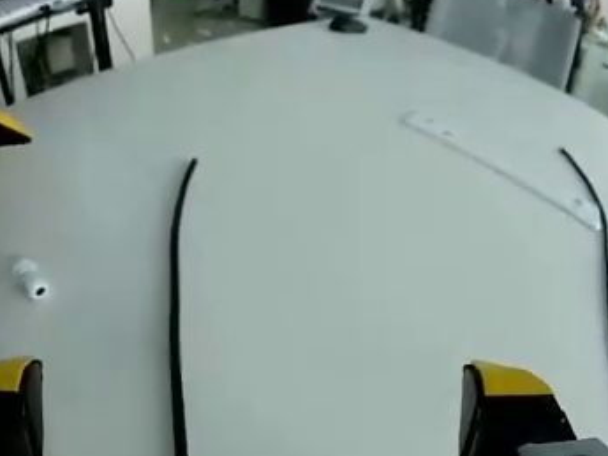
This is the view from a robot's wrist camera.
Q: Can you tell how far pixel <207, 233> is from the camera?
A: In this image, the depth of pixel <207, 233> is roughly 29.2 cm.
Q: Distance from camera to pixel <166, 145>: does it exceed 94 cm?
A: no
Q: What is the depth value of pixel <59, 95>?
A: The z-distance from the camera to pixel <59, 95> is 46.2 cm.
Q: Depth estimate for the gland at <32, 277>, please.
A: The distance from the camera to the gland at <32, 277> comes out to 22.1 cm.
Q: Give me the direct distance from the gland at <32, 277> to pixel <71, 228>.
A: In the real scene, the gland at <32, 277> and pixel <71, 228> are separated by 6.5 cm, point to point.
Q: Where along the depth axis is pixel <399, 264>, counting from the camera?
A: From the lens, pixel <399, 264> is about 28.9 cm away.
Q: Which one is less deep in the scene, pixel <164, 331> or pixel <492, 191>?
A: Comparing pixel <164, 331> with pixel <492, 191>, the nearer to the camera is pixel <164, 331>.
